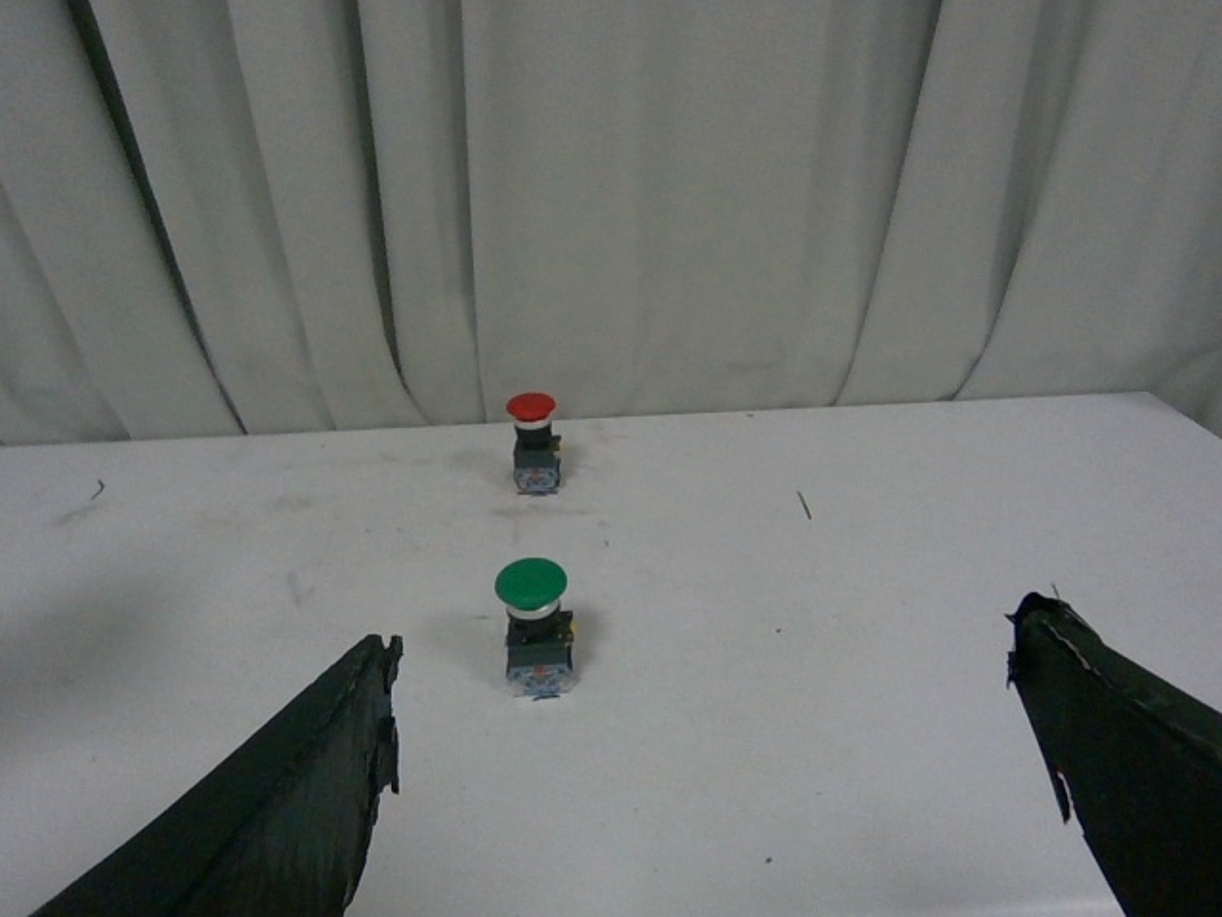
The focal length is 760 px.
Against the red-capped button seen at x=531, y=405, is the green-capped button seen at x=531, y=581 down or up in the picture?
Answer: down
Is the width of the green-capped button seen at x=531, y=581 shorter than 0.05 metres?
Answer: yes
